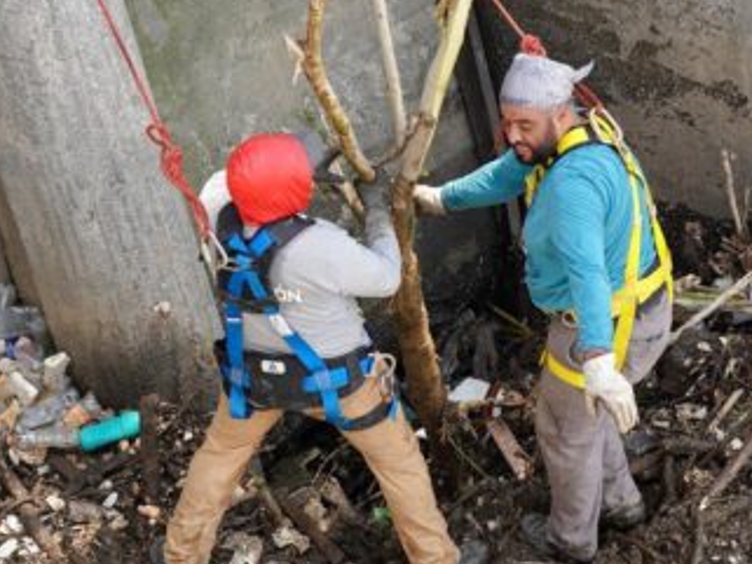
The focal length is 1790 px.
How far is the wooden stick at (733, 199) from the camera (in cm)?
754.7
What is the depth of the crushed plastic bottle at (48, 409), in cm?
680.9
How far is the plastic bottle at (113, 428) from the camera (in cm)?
671.9
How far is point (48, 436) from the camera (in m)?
6.730
